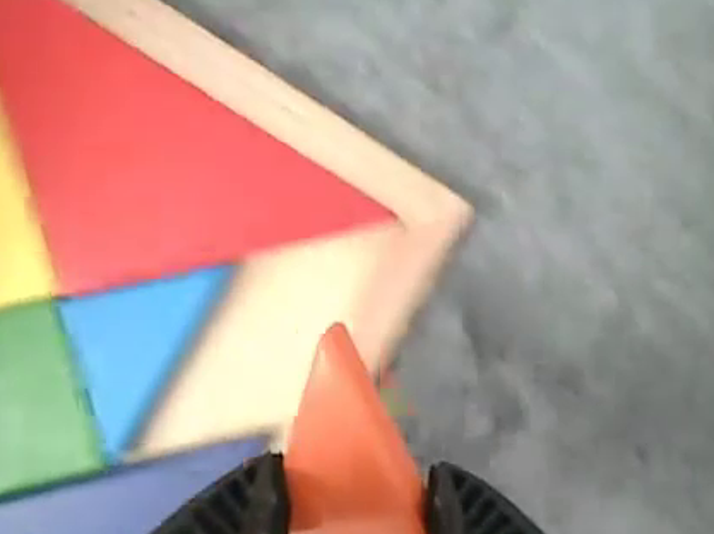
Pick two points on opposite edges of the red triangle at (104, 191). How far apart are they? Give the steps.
Physical size ≈ 4.5 cm
Endpoints: (55, 269), (178, 78)
Size in pixels = √((178 - 55)² + (269 - 78)²) = 227 px
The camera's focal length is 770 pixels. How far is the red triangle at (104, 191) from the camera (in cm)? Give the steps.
Distance from the camera = focal length × physical size / size in pixels = 770 × 4.5 / 227 = 15.3 cm
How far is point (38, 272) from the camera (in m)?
0.15
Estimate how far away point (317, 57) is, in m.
0.16
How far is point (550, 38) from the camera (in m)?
0.16
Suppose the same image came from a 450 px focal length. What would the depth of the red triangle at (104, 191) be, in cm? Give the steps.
Distance from the camera = focal length × physical size / size in pixels = 450 × 4.5 / 227 = 8.9 cm
